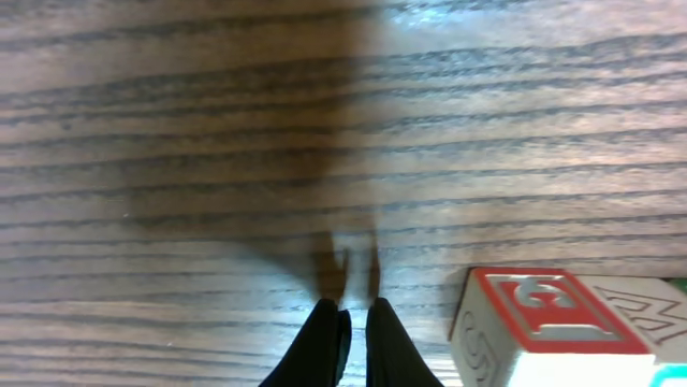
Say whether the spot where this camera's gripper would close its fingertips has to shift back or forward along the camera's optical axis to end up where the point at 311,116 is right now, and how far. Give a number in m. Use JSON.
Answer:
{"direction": "back", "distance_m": 0.017}

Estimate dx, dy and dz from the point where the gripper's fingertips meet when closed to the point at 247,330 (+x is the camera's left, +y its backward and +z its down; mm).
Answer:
(28, -8, 7)

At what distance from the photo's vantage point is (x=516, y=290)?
9.0cm

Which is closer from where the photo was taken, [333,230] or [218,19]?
[218,19]

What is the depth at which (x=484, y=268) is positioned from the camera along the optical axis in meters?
0.098

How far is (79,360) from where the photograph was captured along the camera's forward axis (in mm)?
105

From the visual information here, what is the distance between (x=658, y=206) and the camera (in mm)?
93

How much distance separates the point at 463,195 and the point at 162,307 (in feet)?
0.290

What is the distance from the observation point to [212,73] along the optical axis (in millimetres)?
74

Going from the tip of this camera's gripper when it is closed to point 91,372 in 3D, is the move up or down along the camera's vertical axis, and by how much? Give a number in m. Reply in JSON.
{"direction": "down", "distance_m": 0.021}

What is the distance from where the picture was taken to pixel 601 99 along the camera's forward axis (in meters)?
0.080

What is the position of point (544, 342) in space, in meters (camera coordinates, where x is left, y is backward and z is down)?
(-0.043, -0.075, 0.032)

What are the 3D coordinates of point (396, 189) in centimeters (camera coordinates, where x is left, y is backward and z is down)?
(-1.3, -8.7, -0.1)

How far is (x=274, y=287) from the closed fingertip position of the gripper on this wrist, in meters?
0.020

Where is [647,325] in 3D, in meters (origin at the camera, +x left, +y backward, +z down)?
(-0.076, -0.086, 0.033)

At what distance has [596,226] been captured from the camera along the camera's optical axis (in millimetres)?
94

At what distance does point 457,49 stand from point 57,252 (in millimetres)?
110

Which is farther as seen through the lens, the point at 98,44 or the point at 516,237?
the point at 516,237

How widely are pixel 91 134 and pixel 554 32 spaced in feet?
0.341

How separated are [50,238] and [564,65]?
13.0 centimetres

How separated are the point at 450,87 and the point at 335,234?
0.045 m

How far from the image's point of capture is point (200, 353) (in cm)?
10.6

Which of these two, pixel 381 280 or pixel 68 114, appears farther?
pixel 381 280

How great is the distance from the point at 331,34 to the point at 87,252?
82 millimetres

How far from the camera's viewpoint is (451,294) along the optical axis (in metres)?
0.102
